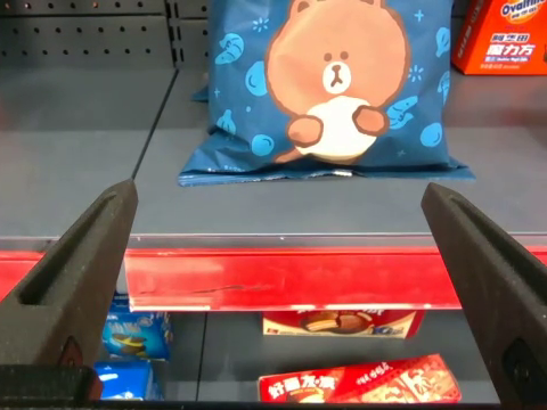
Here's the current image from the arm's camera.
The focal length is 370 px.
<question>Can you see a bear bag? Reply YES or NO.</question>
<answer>YES</answer>
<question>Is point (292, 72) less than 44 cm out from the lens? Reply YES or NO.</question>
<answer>YES</answer>
